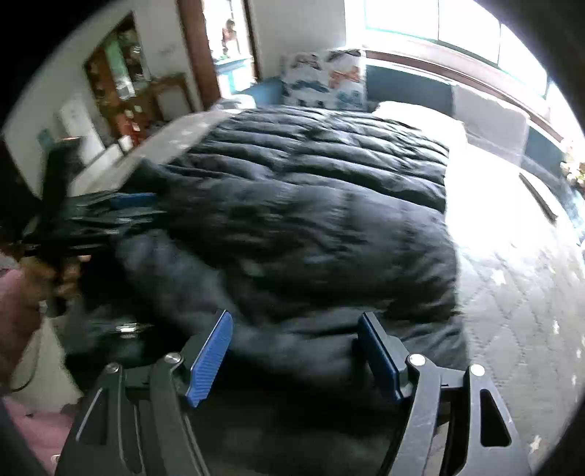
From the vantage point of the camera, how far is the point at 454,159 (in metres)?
0.309

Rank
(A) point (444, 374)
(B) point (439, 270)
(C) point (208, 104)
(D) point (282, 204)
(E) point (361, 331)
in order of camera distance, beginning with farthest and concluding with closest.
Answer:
(C) point (208, 104) → (D) point (282, 204) → (B) point (439, 270) → (E) point (361, 331) → (A) point (444, 374)

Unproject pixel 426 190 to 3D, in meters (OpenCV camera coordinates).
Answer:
(0.154, -0.071, 0.215)

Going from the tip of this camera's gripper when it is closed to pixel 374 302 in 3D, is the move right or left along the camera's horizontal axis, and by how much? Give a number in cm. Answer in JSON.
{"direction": "right", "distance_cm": 5.2}

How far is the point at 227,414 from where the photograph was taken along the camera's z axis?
116 mm

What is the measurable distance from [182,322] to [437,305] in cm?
17.1

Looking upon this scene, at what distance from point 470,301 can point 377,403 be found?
0.148m

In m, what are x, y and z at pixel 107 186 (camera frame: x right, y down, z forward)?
(-0.494, -0.174, 0.422)

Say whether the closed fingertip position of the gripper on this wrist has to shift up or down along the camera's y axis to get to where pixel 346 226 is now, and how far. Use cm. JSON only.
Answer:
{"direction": "up", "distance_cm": 5.5}

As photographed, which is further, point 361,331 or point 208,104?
point 208,104

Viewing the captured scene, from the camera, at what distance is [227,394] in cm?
12.4

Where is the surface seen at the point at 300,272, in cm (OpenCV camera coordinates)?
(0.6, 1.3, 14.4)

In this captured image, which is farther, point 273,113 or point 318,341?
point 273,113

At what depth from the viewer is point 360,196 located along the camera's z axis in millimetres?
171

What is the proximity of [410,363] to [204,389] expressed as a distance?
0.078 m

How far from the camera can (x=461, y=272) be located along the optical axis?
180 millimetres

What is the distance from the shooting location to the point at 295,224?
163 millimetres

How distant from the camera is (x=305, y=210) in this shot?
6.56 inches

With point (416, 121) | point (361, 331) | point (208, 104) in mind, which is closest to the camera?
point (361, 331)

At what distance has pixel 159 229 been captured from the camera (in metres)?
0.185

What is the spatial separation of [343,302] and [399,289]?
0.039 meters

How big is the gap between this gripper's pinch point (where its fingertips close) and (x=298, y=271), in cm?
2.8

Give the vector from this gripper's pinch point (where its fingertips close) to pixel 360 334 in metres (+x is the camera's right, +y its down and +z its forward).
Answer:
(0.034, 0.006, -0.023)

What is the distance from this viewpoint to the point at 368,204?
165 millimetres

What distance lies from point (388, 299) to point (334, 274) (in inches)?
1.57

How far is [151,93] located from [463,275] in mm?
2785

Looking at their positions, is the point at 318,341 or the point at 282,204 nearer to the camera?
the point at 318,341
